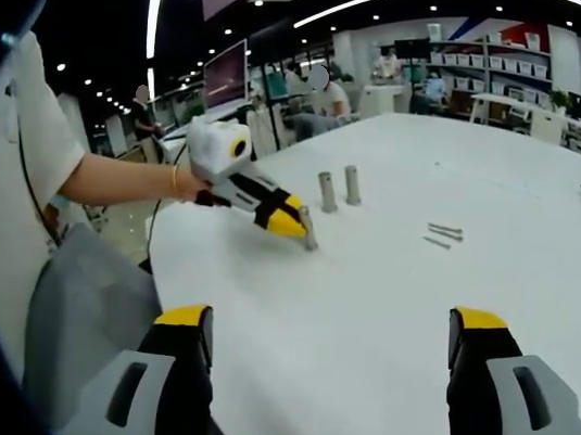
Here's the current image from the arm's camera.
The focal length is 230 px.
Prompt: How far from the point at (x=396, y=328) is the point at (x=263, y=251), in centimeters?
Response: 20.7 centimeters

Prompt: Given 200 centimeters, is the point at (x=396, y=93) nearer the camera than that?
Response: No

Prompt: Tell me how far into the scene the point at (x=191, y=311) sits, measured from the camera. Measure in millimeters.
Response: 101 millimeters

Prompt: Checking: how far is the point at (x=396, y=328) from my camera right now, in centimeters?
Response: 18.1 centimeters

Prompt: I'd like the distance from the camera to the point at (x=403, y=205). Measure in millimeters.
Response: 339 millimeters

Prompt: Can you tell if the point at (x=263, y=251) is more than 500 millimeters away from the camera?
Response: No

